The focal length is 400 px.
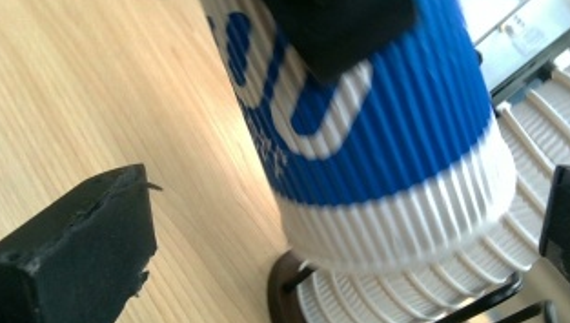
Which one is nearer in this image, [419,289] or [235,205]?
[419,289]

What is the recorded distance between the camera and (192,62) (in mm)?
392

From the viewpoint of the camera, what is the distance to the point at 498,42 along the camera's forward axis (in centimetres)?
383.8

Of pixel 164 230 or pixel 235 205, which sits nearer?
pixel 164 230

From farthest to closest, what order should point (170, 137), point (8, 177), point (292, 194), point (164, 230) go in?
point (170, 137)
point (164, 230)
point (8, 177)
point (292, 194)

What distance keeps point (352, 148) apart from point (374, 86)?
0.52 inches

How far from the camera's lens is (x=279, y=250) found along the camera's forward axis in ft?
0.994

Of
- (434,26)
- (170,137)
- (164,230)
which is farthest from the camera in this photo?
(170,137)

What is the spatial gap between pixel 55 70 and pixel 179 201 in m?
0.118

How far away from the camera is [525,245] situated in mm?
189

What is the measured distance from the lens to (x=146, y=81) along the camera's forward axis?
326 millimetres

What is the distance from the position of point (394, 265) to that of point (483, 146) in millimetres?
33

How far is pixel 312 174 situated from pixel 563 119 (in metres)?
0.155

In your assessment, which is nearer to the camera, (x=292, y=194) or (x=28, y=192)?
(x=292, y=194)

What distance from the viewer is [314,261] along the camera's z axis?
0.335ft

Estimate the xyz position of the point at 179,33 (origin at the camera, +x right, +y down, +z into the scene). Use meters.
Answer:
(-0.108, -0.131, 0.413)

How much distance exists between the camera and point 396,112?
7.4 centimetres

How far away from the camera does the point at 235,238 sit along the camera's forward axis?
280 millimetres

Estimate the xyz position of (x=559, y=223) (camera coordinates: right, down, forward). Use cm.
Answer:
(6.6, 1.5, 9.0)

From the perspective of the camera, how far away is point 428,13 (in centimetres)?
7.0

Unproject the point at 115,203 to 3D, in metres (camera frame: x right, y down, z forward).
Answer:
(-0.037, 0.009, 0.089)

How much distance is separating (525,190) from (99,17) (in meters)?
0.339

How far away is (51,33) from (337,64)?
0.951 feet
